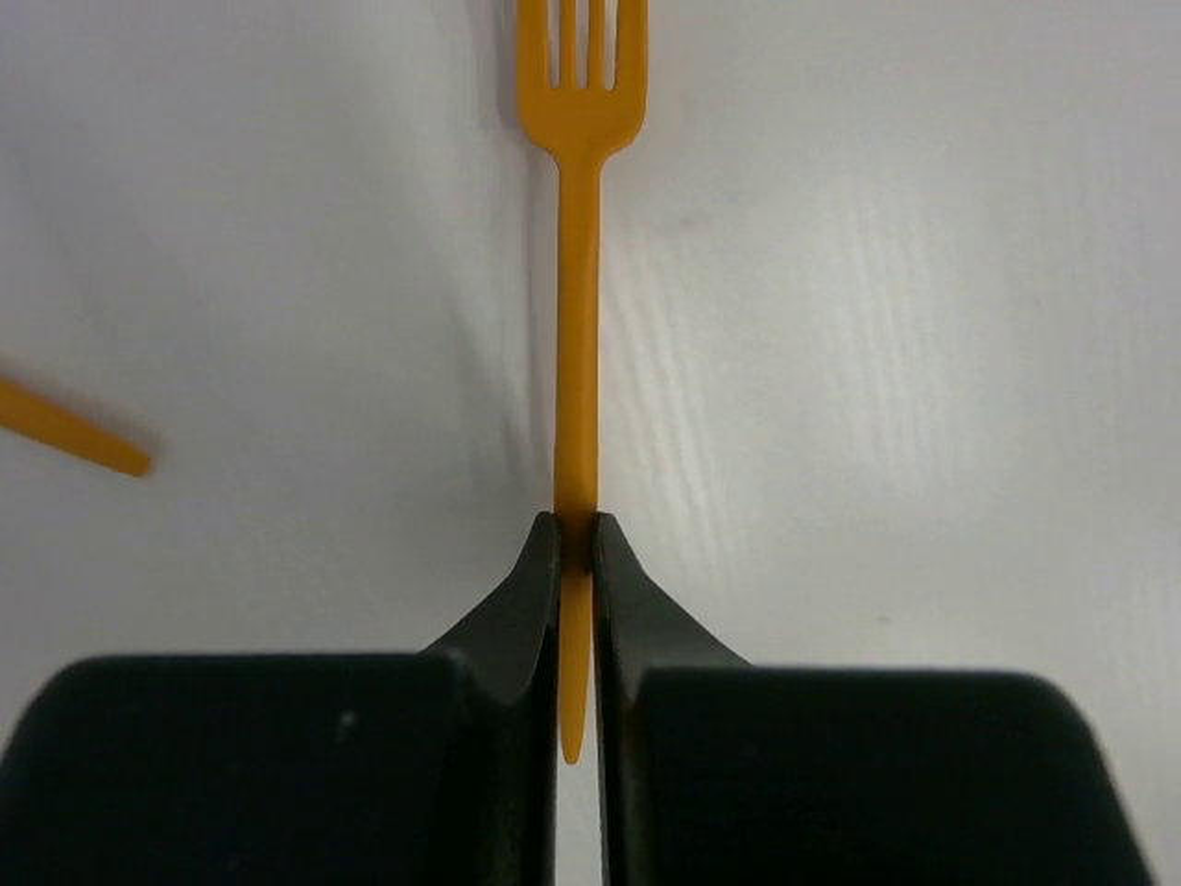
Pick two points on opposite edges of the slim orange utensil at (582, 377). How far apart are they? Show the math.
Physical span: about 13.4 cm
Endpoints: (582, 87), (582, 741)
Apparent span = 741 - 87 = 654 px
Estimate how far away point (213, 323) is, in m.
0.14
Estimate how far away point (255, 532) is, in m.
0.15
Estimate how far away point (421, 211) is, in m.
0.14
